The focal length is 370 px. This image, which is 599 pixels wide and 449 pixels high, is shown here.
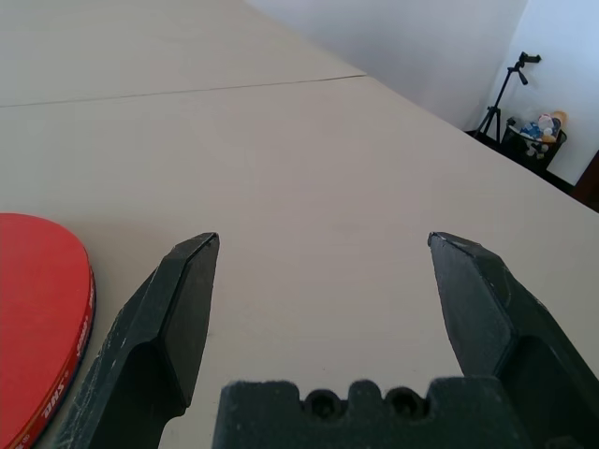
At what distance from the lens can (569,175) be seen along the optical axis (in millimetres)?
1589

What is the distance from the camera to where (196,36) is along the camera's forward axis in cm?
64.4

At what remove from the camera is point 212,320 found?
6.93 inches

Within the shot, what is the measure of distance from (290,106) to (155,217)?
22.8 centimetres

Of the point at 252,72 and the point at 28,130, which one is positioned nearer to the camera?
the point at 28,130

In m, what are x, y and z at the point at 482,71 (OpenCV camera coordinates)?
(0.989, -0.802, 1.914)

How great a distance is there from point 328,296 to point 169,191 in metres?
0.14

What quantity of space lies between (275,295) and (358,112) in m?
0.28

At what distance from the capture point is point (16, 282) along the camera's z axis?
0.17 meters

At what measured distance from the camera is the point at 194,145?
0.32m

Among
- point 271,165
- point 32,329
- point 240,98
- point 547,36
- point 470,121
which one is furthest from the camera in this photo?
point 470,121

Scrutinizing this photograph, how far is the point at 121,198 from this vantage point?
0.25 meters

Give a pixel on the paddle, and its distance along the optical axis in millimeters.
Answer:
[36, 318], 157 millimeters

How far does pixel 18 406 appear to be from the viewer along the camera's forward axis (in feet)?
0.44

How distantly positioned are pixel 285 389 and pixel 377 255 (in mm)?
166

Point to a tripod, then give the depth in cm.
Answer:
(504, 86), 175.3 cm

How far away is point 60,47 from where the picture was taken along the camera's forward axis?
1.787 feet

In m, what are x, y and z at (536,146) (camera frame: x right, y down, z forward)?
(1.067, -0.341, 1.602)

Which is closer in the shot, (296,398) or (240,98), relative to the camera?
(296,398)
